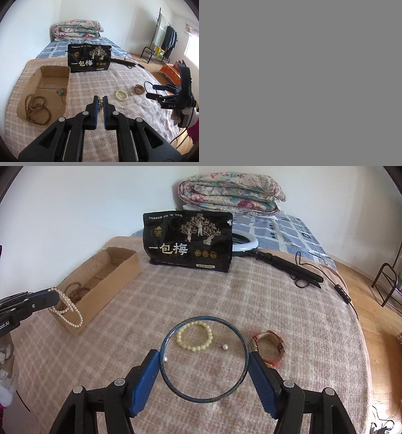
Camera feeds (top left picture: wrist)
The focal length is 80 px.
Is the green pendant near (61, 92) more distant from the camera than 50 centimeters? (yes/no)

No.

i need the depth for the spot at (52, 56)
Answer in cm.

52.1 centimeters.

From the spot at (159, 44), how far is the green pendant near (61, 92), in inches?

94.2 inches.

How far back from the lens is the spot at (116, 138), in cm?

18.3 centimeters.

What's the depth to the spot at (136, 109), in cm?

27.4 centimeters.

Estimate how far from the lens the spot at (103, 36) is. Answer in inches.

59.2 inches.

